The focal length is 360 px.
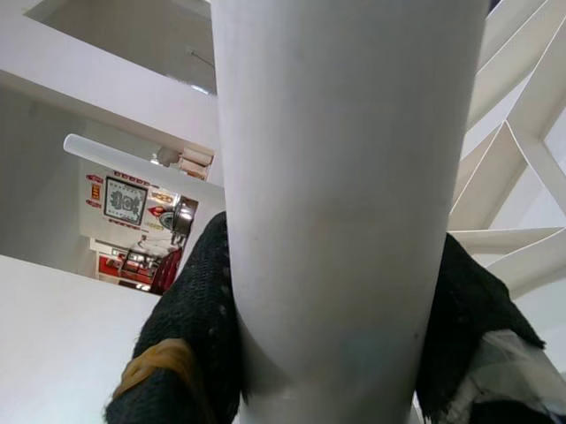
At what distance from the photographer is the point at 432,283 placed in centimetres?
6.0

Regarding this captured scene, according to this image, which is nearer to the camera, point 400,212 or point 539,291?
point 400,212

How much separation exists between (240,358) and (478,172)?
0.896ft

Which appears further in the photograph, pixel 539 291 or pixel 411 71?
pixel 539 291

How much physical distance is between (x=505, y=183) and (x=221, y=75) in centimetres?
26.6

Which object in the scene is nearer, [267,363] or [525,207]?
[267,363]

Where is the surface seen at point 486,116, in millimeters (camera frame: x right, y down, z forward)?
(175, -79, 308)

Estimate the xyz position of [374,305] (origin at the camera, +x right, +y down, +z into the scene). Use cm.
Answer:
(1.4, 1.5, 5.5)

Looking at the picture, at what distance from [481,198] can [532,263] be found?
70mm

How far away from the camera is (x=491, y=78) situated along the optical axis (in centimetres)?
30.1

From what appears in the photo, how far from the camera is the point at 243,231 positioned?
0.057m

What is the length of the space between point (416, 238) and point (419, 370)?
0.091 feet

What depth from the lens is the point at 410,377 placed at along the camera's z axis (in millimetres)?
64

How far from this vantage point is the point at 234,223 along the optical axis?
58 mm

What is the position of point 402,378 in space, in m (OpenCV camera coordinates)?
(0.021, 0.030, 0.062)

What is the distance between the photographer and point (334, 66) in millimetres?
50

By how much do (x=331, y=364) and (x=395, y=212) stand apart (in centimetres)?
2.6

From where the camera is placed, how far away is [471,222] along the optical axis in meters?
0.280

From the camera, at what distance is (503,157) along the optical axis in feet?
0.868

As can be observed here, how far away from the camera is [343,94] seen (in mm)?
51
